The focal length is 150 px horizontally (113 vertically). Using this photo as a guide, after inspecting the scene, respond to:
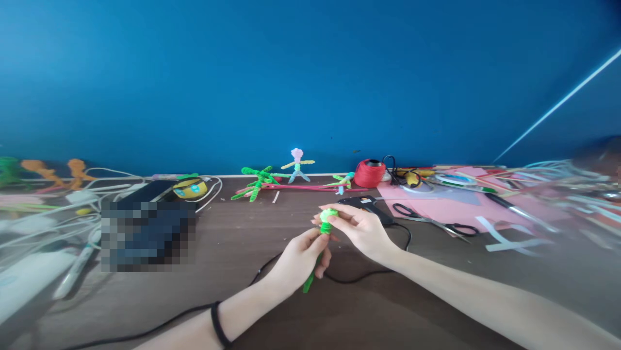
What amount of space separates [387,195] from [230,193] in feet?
1.361

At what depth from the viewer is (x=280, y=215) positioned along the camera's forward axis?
34.9cm

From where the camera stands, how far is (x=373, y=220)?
0.223 metres

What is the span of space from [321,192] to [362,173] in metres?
0.129

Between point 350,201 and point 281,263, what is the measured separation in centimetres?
22.0

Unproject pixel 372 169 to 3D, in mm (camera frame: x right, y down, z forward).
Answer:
(170, -23, 393)

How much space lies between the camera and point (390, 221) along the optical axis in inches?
12.23

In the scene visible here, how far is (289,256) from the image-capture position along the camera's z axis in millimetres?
209

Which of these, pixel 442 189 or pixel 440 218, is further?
pixel 442 189

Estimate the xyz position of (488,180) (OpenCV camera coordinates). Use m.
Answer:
(0.522, 0.016, 0.440)

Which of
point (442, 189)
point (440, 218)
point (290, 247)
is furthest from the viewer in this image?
point (442, 189)

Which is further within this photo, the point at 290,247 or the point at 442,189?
the point at 442,189

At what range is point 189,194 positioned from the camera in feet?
1.200

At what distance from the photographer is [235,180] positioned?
1.541ft

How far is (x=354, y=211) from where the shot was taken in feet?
0.784

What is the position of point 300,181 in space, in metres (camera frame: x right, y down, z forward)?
(-0.013, 0.019, 0.470)

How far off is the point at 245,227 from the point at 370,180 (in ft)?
1.105

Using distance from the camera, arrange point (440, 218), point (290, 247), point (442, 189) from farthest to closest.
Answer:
1. point (442, 189)
2. point (440, 218)
3. point (290, 247)

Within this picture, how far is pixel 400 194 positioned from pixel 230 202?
0.438 metres

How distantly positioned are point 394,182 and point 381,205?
0.386 ft

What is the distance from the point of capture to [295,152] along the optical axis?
1.359 ft

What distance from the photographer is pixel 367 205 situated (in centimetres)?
35.1
